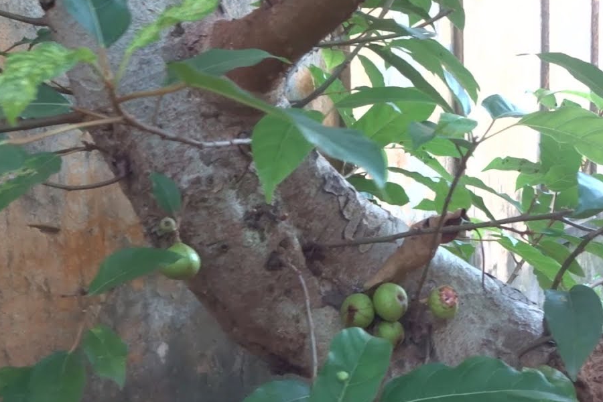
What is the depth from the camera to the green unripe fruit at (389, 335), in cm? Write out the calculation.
Edge pixels: (373, 333), (404, 333)
Physical size parallel to the image plane ≈ 3.8 cm
Apparent size = 404 - 373 = 31 px
Focal length ≈ 610 px
Depth = focal length · physical size / apparent size = 610 · 3.8 / 31 = 74.8 cm
